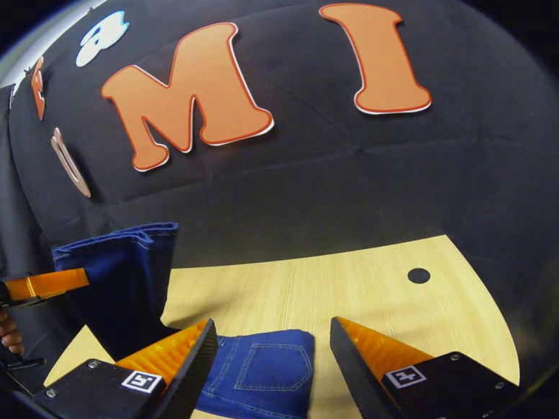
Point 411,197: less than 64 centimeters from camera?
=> Yes
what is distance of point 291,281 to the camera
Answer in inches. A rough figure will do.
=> 21 inches
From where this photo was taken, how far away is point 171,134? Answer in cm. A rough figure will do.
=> 44 centimeters
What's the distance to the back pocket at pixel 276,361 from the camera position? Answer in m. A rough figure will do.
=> 0.31 meters
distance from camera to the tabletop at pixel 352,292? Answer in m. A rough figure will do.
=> 0.44 meters
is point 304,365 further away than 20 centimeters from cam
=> Yes
